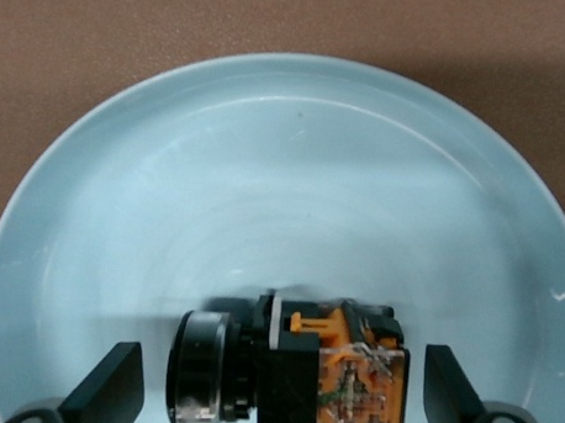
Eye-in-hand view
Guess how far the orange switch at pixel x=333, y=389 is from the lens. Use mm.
135 mm
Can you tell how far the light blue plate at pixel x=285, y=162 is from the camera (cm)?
14.5 cm
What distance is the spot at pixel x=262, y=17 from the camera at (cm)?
13.9 cm
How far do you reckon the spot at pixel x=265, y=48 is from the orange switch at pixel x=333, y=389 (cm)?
10.1 cm
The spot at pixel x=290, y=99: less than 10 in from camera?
Yes
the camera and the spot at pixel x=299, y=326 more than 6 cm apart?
Yes
